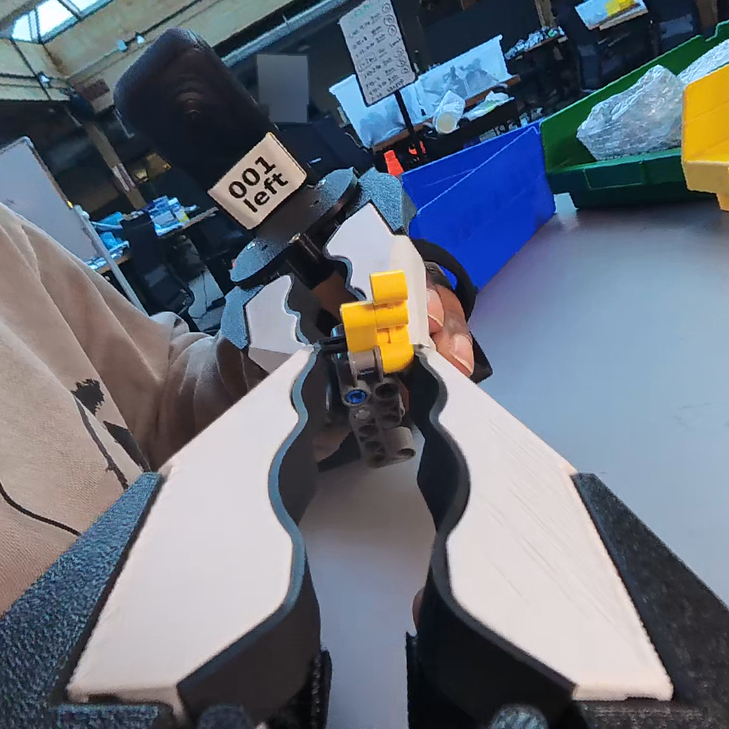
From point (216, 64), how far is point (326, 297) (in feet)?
0.321

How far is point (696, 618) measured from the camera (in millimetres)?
67

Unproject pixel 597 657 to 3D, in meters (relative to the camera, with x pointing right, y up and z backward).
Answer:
(0.027, -0.034, -0.063)

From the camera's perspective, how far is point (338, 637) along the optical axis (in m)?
0.242

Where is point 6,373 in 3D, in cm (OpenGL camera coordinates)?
(-16.5, -0.5, -27.0)

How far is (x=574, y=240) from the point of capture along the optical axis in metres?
0.579

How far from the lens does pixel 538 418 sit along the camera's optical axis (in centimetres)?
32.7

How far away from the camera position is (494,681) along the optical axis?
2.59 inches

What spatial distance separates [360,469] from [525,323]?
187mm

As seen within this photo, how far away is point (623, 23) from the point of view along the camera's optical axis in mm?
4210

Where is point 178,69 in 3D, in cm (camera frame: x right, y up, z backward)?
(-7.0, 11.1, -22.9)

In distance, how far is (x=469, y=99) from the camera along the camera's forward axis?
2781mm

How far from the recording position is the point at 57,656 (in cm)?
6.4

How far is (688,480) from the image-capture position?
0.771ft
